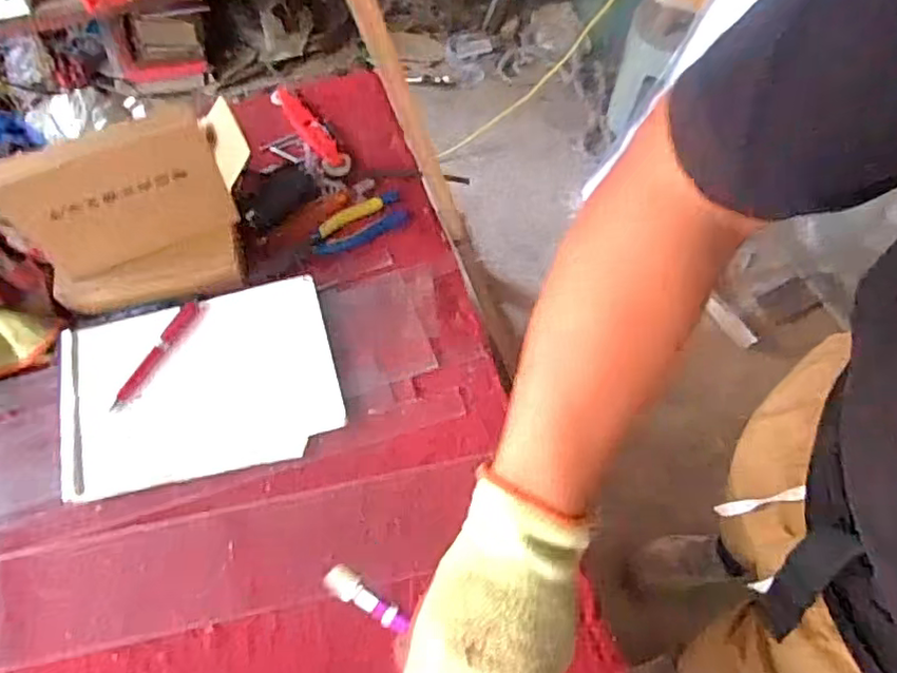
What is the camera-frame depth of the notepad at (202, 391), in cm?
63.2
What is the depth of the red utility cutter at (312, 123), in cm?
82.4
